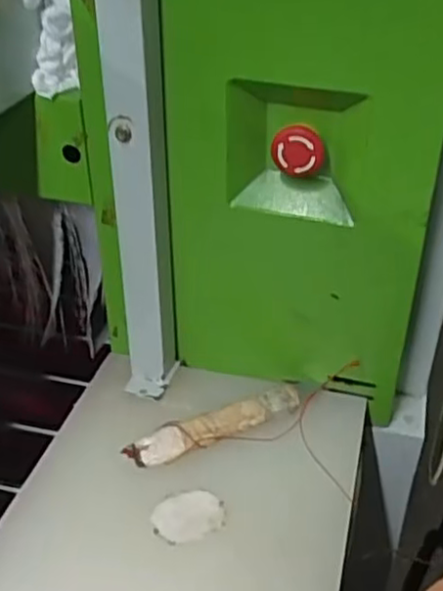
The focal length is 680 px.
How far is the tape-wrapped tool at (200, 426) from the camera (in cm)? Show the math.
Edges: (128, 458), (297, 391)
Actual span across the line of sight ≈ 14.7 cm
Span in pixels = sqrt((297 - 128)^2 + (458 - 391)^2) = 182 px
Depth = focal length * actual span / span in pixels = 680 * 14.7 / 182 = 54.9 cm
